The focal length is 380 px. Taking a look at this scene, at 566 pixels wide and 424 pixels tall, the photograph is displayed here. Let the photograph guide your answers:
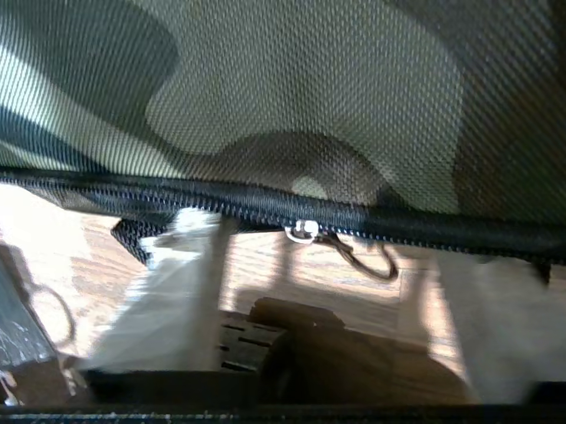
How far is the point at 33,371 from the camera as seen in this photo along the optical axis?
538 mm

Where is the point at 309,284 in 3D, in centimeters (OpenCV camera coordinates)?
(2.2, 6.1, 31.7)

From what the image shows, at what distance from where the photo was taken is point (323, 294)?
0.316 meters

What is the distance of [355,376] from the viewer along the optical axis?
334 millimetres

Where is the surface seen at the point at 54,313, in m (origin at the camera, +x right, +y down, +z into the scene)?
(-0.276, 0.123, 0.468)

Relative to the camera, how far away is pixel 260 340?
11.06 inches

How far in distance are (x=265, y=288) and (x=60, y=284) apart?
0.866 ft

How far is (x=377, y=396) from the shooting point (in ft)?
1.093

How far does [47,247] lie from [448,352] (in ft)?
1.378

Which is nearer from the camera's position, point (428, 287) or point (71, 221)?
point (428, 287)

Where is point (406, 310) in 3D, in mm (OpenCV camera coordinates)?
(97, 77, 293)

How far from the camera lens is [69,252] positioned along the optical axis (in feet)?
1.375

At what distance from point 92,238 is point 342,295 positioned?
26.4 centimetres

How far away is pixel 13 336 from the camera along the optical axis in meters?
0.495

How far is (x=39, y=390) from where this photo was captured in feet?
1.849

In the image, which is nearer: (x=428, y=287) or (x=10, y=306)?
(x=428, y=287)

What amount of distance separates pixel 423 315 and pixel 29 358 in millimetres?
514

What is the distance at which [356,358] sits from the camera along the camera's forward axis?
327mm

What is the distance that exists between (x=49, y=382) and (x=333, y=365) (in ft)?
1.434

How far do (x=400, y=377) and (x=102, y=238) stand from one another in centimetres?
31.4
